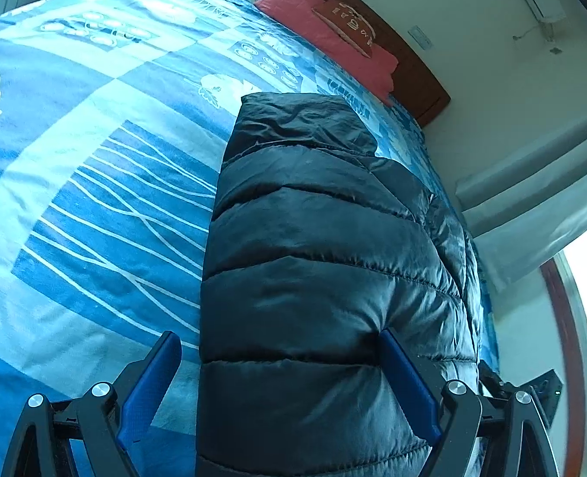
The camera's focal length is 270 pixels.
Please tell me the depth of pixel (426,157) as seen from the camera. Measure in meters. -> Looks like 1.239 m.
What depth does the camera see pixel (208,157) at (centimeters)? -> 20.8 cm or so.
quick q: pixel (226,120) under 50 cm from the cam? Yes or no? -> Yes
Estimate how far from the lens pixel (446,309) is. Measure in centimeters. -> Its depth is about 12.8 cm.
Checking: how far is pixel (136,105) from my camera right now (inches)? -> About 6.9 in from the camera.
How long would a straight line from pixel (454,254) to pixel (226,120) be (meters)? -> 0.240 m
